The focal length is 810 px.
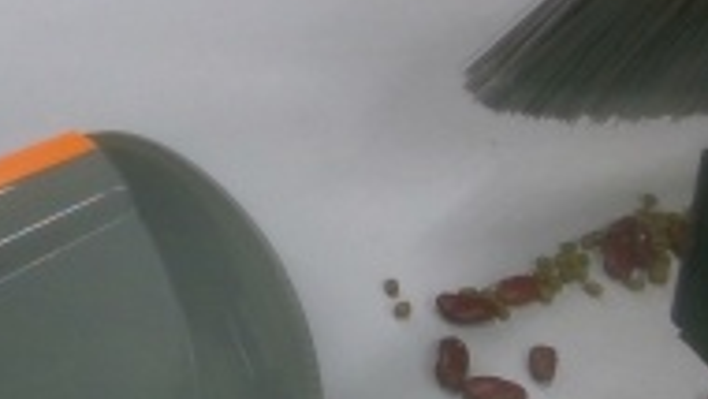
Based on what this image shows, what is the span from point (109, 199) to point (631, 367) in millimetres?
151

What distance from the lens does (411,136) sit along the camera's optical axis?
28.7cm

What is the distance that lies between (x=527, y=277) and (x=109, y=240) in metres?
0.122

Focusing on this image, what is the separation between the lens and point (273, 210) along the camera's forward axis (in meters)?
0.246

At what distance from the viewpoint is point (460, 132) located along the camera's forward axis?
296mm

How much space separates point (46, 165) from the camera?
229mm

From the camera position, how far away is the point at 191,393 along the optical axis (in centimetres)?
19.2

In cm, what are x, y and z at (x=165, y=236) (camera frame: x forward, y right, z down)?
(21.8, -5.2, 1.0)

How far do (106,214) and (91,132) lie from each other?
40 mm

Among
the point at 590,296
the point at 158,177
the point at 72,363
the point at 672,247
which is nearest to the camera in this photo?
the point at 72,363

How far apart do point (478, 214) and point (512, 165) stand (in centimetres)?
3.1

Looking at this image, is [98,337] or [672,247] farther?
[672,247]

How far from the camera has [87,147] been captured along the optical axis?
23.6cm

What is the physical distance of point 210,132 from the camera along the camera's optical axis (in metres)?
0.265

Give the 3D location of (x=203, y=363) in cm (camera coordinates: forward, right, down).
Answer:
(19.8, -3.7, 4.0)

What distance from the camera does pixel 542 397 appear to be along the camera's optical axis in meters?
0.221

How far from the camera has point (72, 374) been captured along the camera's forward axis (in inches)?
7.42

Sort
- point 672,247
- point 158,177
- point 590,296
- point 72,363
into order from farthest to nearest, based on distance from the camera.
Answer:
1. point 672,247
2. point 590,296
3. point 158,177
4. point 72,363

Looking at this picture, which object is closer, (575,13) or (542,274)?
(575,13)

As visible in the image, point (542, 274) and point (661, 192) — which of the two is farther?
point (661, 192)

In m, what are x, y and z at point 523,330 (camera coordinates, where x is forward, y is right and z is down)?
(0.236, 0.046, 0.035)

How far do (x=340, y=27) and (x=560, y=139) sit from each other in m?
0.096

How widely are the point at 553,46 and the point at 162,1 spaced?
0.162 metres
